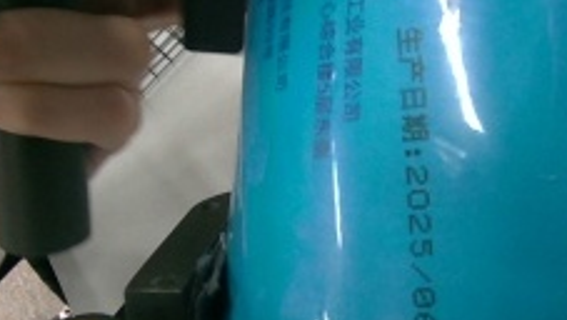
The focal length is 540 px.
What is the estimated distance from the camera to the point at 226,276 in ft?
0.26

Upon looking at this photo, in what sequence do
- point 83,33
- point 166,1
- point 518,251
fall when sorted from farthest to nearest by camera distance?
point 166,1
point 83,33
point 518,251

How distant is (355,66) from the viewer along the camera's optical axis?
0.06m

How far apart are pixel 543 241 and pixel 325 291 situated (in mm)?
25

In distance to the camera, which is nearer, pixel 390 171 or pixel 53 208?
pixel 390 171

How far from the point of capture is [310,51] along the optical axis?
2.60 inches

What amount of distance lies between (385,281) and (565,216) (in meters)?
0.02

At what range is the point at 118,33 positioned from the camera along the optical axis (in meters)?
0.17

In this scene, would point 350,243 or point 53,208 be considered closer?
point 350,243

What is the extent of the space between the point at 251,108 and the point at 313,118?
0.038ft

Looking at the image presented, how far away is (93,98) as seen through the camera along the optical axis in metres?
0.17

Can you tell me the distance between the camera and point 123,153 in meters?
0.32

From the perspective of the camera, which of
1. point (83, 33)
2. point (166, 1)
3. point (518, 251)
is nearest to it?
point (518, 251)

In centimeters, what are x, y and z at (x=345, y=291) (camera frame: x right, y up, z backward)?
(0.7, -1.5, -6.0)

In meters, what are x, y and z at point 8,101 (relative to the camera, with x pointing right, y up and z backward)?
(-0.073, 0.015, -0.161)

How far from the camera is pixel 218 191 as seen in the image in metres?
0.26

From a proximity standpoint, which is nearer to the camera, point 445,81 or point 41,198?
point 445,81

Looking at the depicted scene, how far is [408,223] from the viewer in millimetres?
58

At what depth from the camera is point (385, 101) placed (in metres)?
0.06

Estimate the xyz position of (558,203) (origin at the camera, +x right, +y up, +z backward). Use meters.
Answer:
(0.030, -0.005, -0.056)

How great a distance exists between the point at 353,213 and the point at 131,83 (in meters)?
0.13
